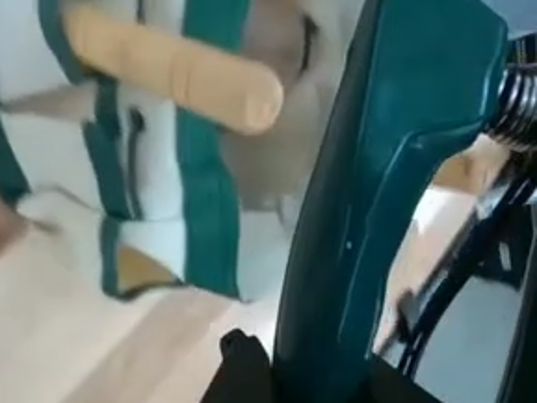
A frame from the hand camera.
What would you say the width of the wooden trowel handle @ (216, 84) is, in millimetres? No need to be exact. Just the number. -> 16
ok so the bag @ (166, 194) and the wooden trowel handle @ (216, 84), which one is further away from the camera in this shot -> bag
